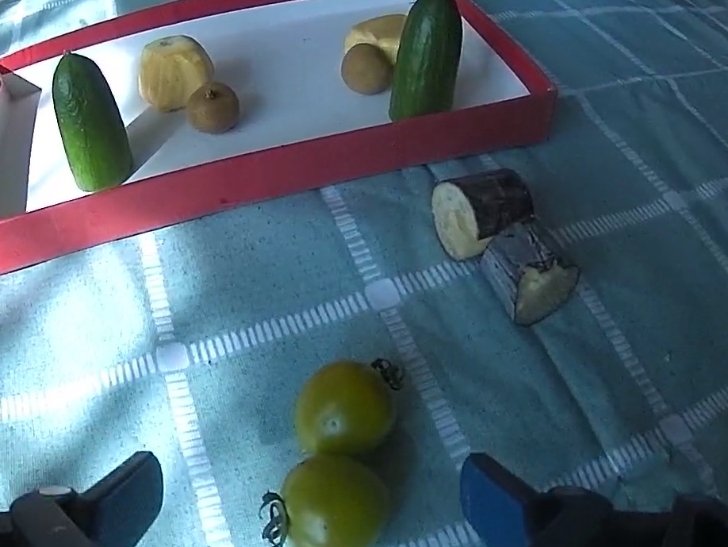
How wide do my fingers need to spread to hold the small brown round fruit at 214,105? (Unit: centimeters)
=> About 2.9 cm across.
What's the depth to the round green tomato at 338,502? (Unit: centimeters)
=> Around 17.1 cm.
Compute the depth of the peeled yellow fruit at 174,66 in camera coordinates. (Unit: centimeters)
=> Roughly 30.2 cm from the viewpoint.
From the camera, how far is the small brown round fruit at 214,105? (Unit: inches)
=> That's 11.5 in.
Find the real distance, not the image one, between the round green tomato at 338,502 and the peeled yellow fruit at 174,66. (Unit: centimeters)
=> I'd say 24.9 cm.
